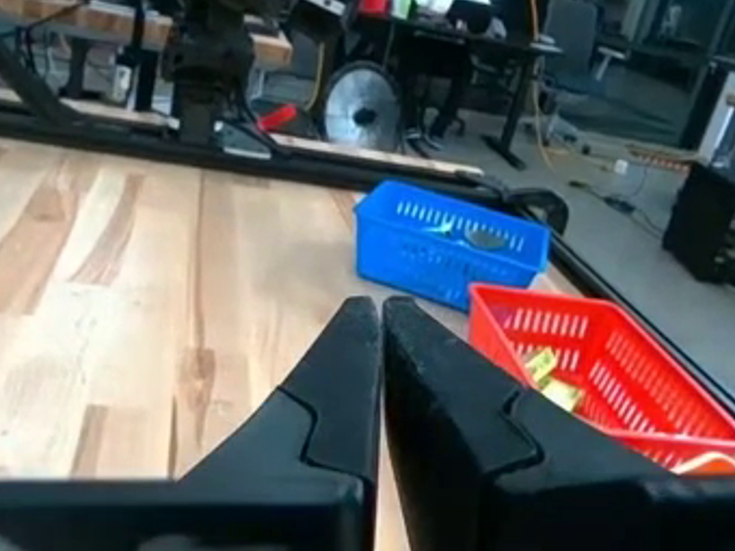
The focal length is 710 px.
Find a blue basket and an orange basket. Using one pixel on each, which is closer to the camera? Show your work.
Blue basket: at (396, 245), depth ≈ 55.5 cm
Orange basket: at (649, 407), depth ≈ 43.1 cm
Comparison: 43.1 < 55.5
Answer: orange basket
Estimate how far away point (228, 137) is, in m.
0.769
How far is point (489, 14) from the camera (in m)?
3.652
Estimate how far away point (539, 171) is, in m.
4.412
